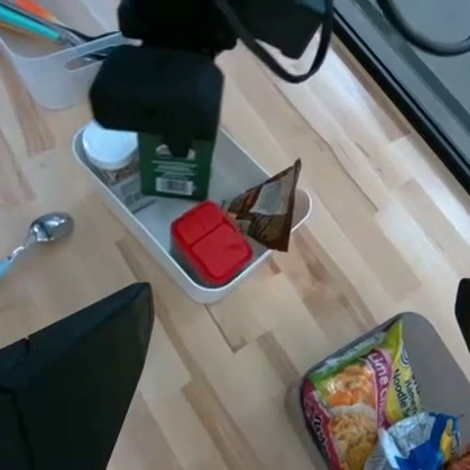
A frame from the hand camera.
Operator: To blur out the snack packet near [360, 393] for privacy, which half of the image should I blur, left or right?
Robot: Right
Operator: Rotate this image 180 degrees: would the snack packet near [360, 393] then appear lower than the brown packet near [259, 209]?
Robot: No
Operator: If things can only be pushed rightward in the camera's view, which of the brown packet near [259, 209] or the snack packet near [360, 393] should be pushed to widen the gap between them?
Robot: The snack packet
